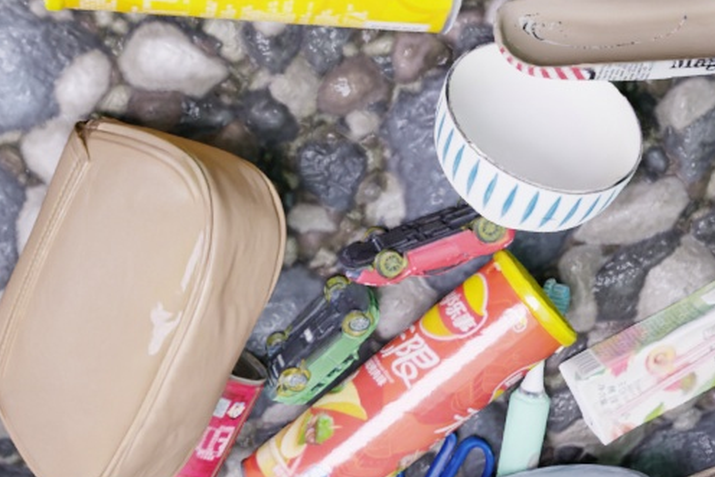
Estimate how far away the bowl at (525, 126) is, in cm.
75.1
